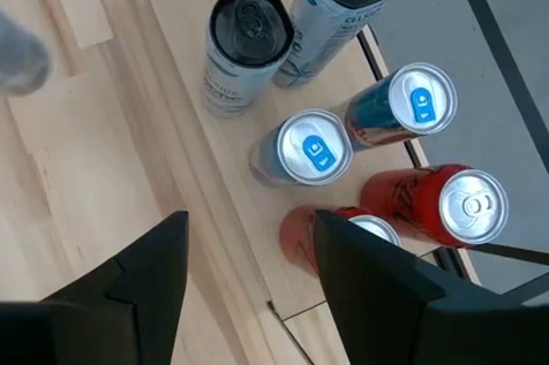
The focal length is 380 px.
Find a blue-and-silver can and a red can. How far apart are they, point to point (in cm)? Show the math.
Blue-and-silver can: pixel (400, 111), depth: about 26.6 cm
Red can: pixel (442, 203), depth: about 27.2 cm
Difference across the image: about 7.5 cm
Depth difference = 27.2 - 26.6 = 0.6 cm
Total distance = sqrt(difference across the image^2 + depth difference^2) = sqrt(7.5^2 + 0.6^2) = 7.5 cm
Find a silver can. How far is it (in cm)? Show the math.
Location: (303, 153)
Opposite edges: (299, 113), (301, 184)
Size in the image = sqrt((301 - 299)^2 + (184 - 113)^2) = 71 px
Actual size: about 4.9 cm
Distance = focal length * actual size / size in the image = 380 * 4.9 / 71 = 26.2 cm
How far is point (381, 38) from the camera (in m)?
1.34
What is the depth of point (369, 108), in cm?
29.5
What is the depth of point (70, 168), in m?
0.41
